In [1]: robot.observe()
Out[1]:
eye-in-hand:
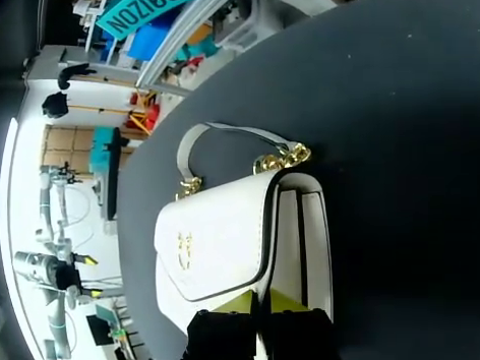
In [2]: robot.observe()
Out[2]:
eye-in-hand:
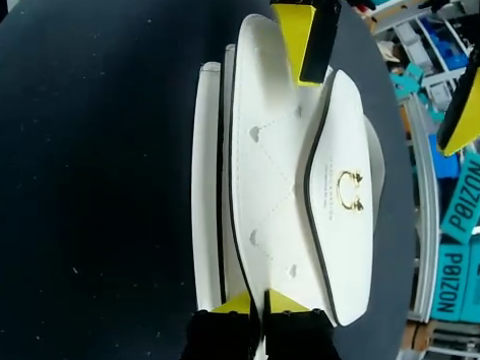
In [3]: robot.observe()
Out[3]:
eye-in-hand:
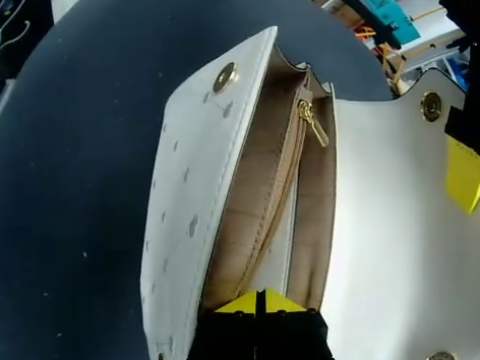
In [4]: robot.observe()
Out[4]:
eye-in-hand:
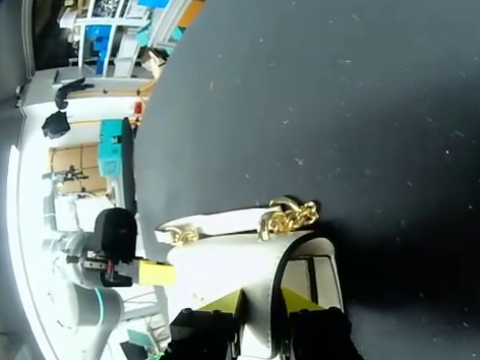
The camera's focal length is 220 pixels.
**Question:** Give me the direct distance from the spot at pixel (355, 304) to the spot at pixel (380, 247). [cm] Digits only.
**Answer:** 3.8

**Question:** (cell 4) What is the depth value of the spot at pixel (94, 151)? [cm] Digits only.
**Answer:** 265.0

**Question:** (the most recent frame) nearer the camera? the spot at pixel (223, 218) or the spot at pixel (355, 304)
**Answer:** spot at pixel (355, 304)

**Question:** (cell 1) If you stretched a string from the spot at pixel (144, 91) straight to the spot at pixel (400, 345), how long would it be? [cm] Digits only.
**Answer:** 397.5

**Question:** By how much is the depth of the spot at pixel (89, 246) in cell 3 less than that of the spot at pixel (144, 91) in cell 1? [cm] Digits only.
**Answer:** 309.2

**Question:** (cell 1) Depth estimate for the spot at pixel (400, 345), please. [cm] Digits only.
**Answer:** 7.6

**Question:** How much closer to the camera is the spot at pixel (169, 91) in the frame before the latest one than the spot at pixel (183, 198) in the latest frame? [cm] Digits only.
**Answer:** 8.9

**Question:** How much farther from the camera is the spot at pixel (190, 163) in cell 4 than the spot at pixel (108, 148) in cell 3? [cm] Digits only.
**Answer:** 9.9

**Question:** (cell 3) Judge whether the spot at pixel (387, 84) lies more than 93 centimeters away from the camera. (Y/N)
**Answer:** N

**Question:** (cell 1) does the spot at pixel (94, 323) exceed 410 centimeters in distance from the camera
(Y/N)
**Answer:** N

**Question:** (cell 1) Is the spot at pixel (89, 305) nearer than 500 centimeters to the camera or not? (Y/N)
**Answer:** Y

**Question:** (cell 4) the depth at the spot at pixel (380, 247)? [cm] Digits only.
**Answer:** 8.4

